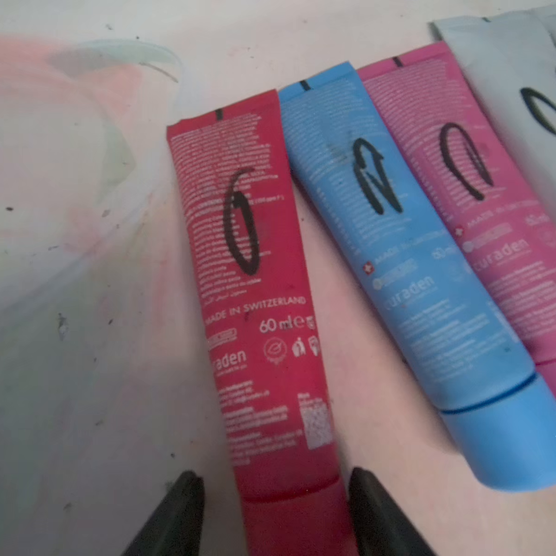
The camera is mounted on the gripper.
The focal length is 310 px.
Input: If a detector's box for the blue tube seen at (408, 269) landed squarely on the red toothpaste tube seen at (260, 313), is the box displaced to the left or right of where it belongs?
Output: Left
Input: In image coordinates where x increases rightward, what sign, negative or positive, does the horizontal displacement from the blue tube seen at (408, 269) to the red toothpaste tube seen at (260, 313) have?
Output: Negative
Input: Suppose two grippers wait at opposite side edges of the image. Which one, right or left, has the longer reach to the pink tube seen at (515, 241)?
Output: Left
